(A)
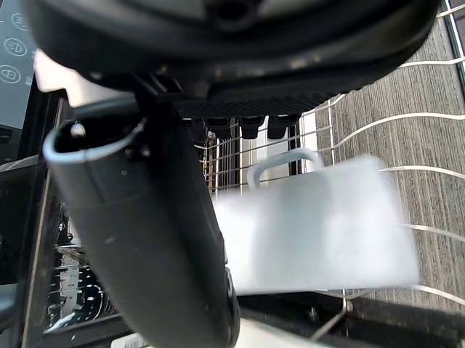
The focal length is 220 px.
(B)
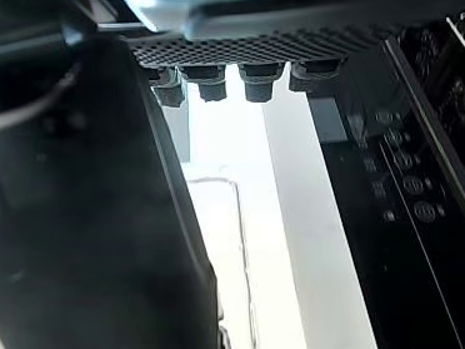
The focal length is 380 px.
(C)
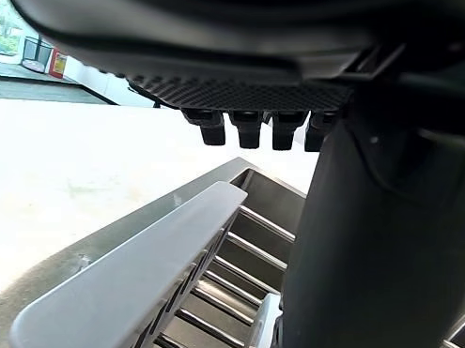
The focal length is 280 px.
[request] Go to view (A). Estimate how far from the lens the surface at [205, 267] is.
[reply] It's about 65 millimeters away.
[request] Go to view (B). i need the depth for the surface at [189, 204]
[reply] Depth: 64 millimeters.
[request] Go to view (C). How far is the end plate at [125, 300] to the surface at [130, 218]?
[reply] They're about 88 millimeters apart.
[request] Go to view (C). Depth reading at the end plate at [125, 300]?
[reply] The camera is 99 millimeters from the end plate at [125, 300].
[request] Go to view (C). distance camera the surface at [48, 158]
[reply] 220 millimeters from the camera.
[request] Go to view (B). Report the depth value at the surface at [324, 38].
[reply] The depth is 73 millimeters.
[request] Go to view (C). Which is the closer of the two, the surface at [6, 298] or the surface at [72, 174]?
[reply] I'd say the surface at [6, 298].
